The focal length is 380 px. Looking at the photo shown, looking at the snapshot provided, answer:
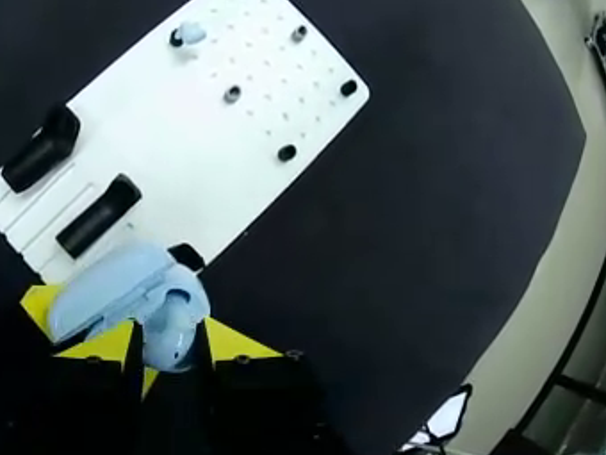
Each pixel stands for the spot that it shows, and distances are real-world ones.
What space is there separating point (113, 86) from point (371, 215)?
0.230 metres

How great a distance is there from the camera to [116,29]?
0.232 m

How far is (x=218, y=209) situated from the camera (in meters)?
0.267

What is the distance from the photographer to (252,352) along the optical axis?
0.095 meters

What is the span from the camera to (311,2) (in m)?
0.292

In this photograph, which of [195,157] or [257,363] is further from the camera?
[195,157]

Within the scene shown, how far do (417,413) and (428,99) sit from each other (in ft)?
1.041

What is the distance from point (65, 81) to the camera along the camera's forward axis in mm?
221

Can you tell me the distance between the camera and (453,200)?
35.7 cm

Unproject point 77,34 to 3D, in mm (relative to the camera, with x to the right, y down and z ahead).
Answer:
(-163, -148, 221)

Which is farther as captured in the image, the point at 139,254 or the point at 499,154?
the point at 499,154

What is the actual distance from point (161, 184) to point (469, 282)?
320mm

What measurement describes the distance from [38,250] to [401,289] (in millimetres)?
303

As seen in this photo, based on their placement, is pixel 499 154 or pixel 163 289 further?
pixel 499 154

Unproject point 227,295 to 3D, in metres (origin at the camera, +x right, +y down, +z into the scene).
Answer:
(-0.055, 0.051, 0.277)

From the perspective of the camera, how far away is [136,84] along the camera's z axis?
0.782ft

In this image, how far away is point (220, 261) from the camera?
27.3cm

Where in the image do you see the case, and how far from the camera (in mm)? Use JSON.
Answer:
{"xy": [136, 289], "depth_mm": 102}
